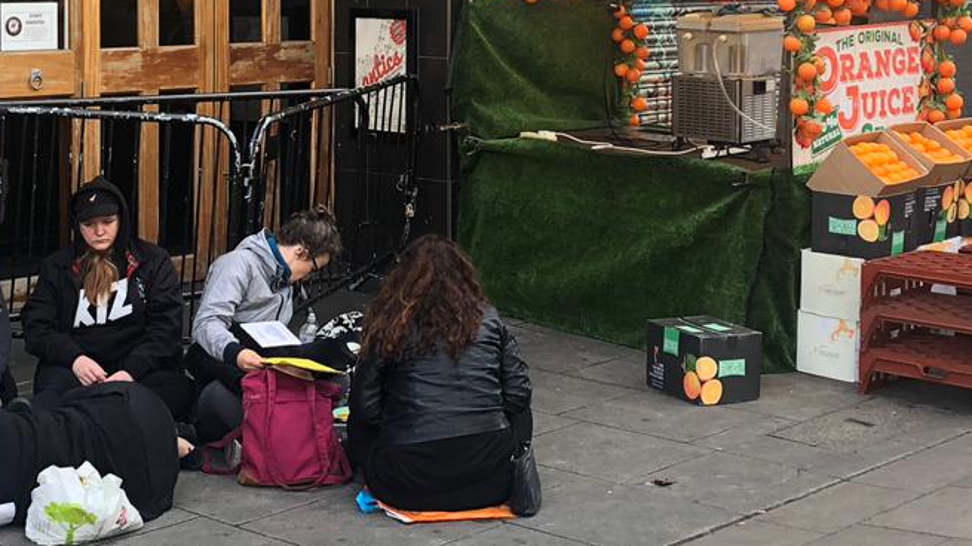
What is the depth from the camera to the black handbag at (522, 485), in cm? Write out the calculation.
Edge pixels: (524, 445), (524, 518)
Real size parallel to the image plane ≈ 26.0 cm
Apparent size = 518 - 445 = 73 px
Focal length ≈ 1860 px
Distance = focal length · real size / apparent size = 1860 · 26.0 / 73 = 662.5 cm
